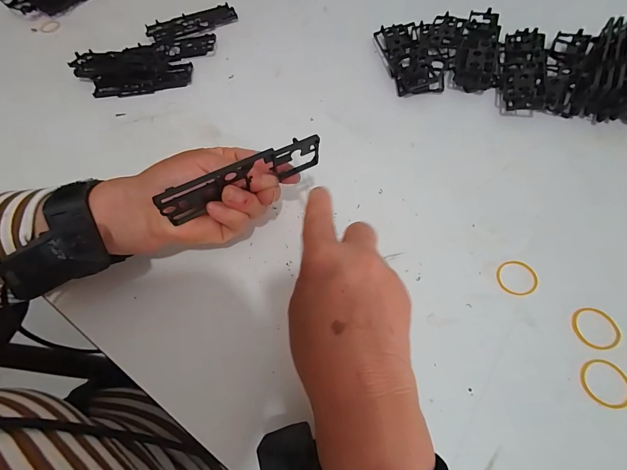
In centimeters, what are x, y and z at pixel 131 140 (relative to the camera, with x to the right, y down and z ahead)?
(-21.9, -11.4, 37.6)

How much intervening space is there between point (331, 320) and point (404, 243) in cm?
13.8

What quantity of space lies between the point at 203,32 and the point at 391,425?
510 millimetres

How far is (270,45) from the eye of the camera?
1.424ft

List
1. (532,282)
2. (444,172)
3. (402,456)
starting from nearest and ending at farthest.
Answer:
(402,456) < (532,282) < (444,172)

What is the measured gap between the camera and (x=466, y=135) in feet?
1.078

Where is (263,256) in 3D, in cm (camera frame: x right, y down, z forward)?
(-4.4, 1.9, 27.9)

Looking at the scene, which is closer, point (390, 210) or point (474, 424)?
point (474, 424)

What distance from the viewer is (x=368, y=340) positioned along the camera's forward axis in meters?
0.159

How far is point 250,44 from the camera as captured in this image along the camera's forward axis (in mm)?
437

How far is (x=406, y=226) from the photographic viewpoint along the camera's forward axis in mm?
283

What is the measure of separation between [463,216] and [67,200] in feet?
1.054

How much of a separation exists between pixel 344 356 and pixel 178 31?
50.0cm

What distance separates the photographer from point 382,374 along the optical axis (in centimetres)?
15.4

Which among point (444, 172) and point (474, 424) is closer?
point (474, 424)

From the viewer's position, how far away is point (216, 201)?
9.09 inches

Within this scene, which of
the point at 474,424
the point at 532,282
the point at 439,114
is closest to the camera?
the point at 474,424

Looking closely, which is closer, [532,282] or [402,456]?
[402,456]

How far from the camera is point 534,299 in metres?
0.244

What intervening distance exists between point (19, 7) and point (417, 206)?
0.689 meters

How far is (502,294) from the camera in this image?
0.813ft

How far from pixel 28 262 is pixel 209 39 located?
367 mm

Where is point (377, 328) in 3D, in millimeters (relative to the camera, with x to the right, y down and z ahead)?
(33, 49, 163)
